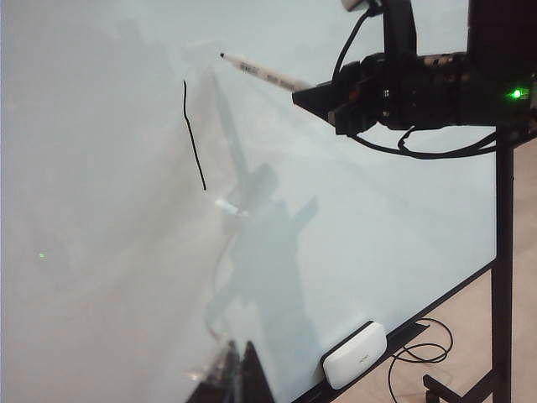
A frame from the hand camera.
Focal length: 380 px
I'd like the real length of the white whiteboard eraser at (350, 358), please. 130 mm
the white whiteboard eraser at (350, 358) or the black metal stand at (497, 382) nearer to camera The white whiteboard eraser
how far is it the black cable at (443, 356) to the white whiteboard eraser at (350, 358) 1048 mm
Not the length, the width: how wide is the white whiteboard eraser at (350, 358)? 63 mm
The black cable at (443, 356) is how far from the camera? 1475 mm
